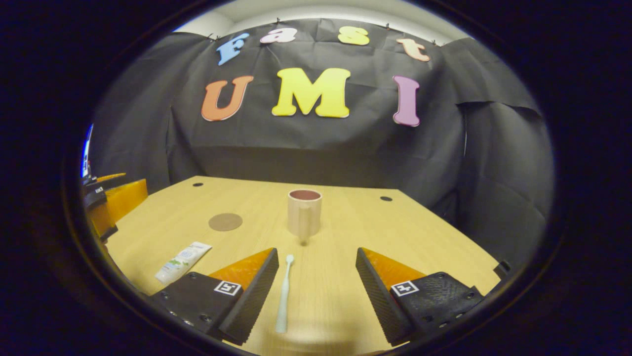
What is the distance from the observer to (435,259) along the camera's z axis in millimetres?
254

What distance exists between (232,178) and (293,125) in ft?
1.34

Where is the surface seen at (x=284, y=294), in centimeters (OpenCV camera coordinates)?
(-4.2, 16.3, 18.5)

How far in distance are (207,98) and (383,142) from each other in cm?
96.4

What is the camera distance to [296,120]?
636 millimetres

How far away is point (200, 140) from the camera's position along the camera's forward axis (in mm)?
668

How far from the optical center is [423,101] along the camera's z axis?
55.2cm

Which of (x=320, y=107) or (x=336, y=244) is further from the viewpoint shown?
(x=320, y=107)

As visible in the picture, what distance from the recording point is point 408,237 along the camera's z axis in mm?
348

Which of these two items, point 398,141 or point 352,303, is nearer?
point 352,303

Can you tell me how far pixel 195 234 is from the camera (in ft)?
0.96

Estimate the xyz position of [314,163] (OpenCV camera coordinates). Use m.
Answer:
(0.002, -0.149, 0.695)

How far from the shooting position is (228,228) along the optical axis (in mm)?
340

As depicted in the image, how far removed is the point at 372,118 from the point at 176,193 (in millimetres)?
922

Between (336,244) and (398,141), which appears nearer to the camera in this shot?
(336,244)

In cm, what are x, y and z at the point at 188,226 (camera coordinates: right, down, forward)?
(-32.2, 9.6, 31.5)

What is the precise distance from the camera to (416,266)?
0.24 meters

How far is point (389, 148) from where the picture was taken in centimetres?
66.2

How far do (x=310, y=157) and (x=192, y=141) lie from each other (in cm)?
67.1

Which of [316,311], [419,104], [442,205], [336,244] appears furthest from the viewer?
[442,205]

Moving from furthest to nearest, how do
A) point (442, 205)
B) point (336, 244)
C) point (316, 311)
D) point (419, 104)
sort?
point (442, 205) > point (419, 104) > point (336, 244) > point (316, 311)

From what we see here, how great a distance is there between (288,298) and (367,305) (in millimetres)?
115

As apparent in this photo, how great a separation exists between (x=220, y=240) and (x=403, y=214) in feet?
1.71
